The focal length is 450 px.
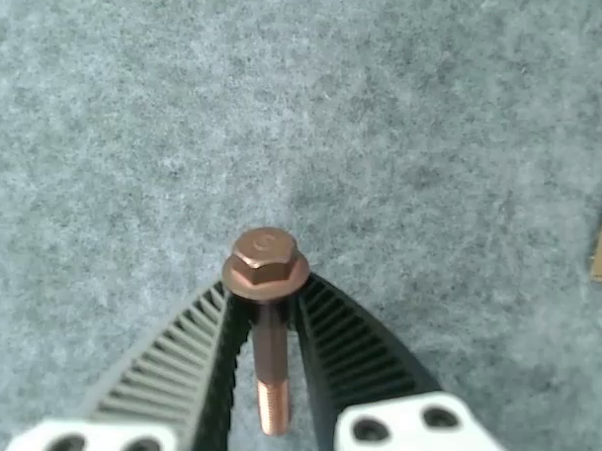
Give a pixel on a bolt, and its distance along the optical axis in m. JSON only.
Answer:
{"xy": [266, 266], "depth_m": 0.103}

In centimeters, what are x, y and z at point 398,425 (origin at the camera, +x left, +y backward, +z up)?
(-1.6, -7.2, -3.2)

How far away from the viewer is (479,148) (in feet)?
0.47

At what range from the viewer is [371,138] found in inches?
5.66

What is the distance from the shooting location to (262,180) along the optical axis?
144mm

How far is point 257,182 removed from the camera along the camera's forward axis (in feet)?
0.47

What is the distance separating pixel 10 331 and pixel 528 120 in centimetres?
18.0

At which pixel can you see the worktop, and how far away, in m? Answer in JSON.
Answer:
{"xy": [434, 136], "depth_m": 0.144}

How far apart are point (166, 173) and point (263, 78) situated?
44mm

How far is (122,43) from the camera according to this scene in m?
0.15

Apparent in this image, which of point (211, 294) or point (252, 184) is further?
point (252, 184)

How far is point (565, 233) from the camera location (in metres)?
0.14

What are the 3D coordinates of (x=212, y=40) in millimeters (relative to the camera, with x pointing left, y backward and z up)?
(29, -146, 60)

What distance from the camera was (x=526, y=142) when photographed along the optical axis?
0.474ft

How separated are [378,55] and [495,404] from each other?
11.7 cm

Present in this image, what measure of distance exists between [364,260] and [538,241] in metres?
0.06

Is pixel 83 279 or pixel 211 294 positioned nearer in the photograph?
pixel 211 294

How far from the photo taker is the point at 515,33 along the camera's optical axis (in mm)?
144
